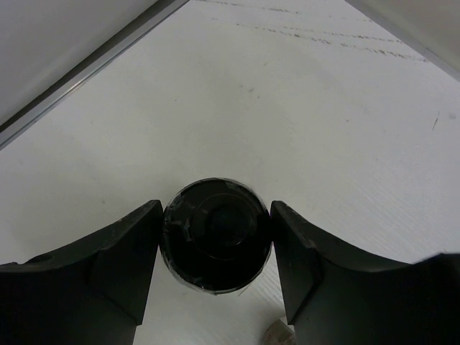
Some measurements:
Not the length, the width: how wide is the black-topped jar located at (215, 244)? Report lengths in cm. 5.0 cm
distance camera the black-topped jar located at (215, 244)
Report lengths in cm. 12.5 cm
